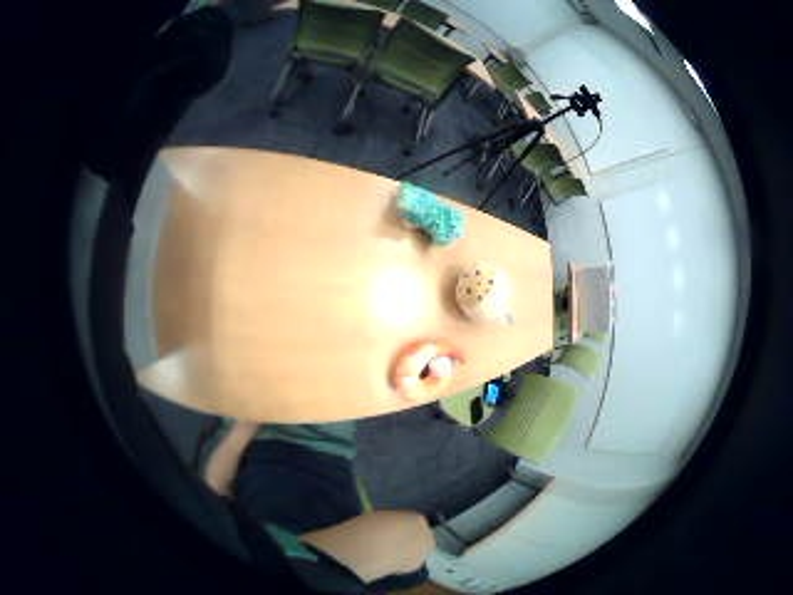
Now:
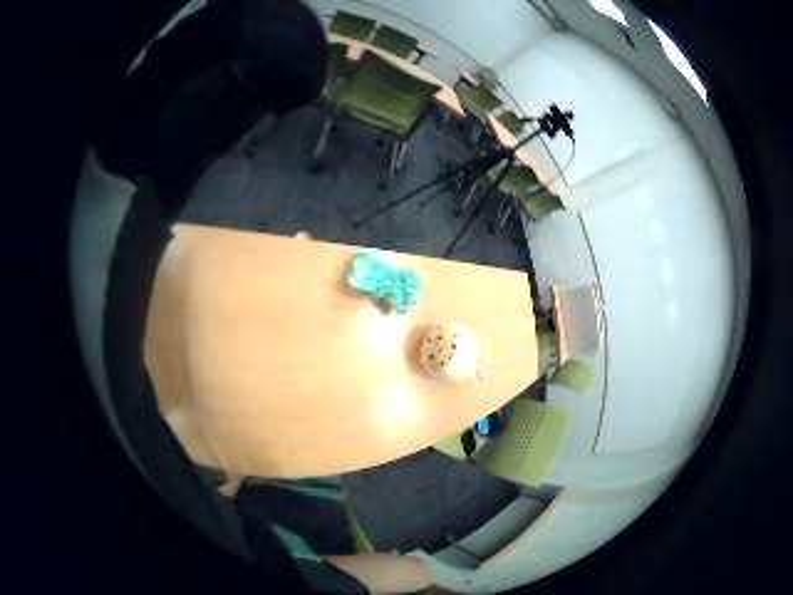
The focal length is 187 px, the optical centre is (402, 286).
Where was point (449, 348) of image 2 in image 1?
[487, 283]
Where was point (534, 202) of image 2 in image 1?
[555, 184]
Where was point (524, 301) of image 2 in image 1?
[546, 268]
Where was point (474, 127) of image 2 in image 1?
[500, 105]
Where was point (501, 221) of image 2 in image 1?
[522, 200]
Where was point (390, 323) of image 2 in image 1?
[429, 256]
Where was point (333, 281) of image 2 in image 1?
[380, 206]
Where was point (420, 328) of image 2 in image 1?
[456, 266]
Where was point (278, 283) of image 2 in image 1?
[325, 204]
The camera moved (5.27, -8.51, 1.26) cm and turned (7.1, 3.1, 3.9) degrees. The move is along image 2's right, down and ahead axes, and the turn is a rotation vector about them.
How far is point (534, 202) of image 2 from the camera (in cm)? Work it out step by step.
In image 1: (555, 184)
Lens distortion: too large to triangulate
Depth ≈ 165.2 cm
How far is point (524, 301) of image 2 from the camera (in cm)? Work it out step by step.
In image 1: (546, 268)
Lens distortion: too large to triangulate
Depth ≈ 64.0 cm
